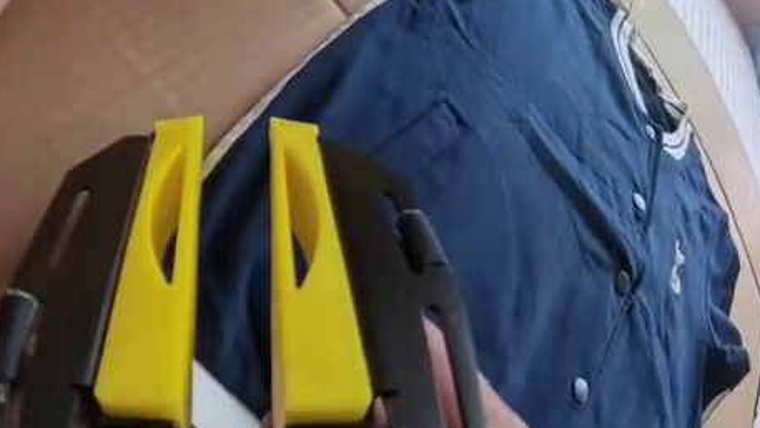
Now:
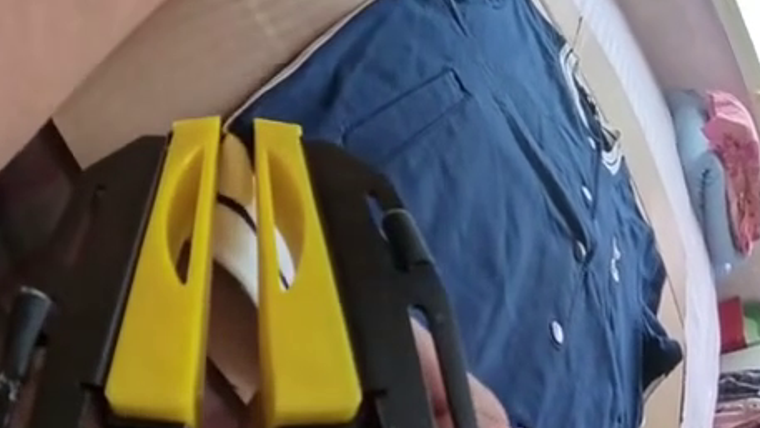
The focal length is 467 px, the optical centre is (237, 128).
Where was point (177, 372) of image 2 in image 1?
moved
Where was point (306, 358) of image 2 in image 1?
moved
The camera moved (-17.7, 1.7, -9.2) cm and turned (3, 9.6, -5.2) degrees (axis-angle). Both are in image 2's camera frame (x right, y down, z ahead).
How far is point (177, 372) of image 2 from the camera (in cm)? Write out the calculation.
Match in image 1: it moved, so can't triangulate
Depth by eye ≈ 6.3 cm
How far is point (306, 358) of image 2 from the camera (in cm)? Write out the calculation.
Match in image 1: it moved, so can't triangulate
Depth by eye ≈ 6.6 cm
